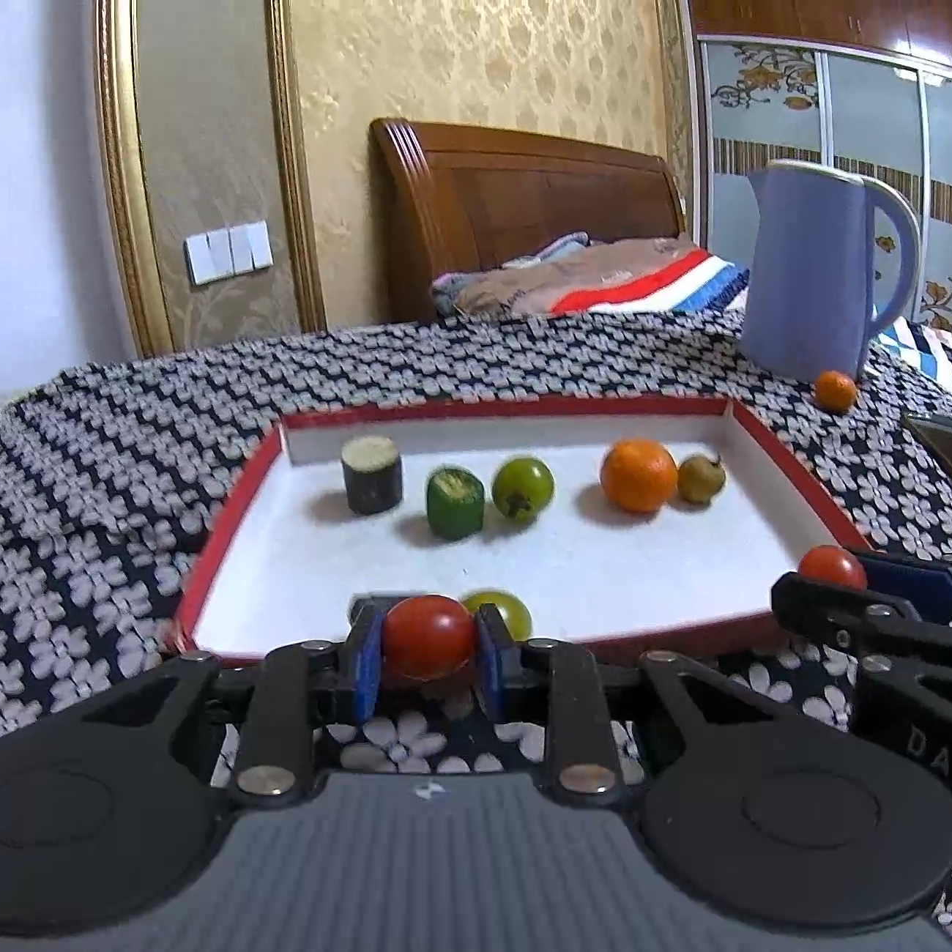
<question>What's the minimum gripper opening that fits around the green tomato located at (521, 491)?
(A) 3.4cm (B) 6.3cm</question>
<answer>(A) 3.4cm</answer>
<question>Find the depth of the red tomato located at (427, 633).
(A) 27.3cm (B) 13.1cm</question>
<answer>(B) 13.1cm</answer>
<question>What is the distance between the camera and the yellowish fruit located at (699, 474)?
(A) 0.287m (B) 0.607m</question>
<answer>(A) 0.287m</answer>
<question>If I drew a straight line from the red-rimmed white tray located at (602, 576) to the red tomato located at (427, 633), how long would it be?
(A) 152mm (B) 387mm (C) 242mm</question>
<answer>(A) 152mm</answer>
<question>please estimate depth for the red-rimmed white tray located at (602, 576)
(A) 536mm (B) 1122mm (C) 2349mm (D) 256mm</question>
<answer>(D) 256mm</answer>
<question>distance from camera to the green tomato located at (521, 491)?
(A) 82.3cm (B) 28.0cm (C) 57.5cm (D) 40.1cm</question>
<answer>(B) 28.0cm</answer>
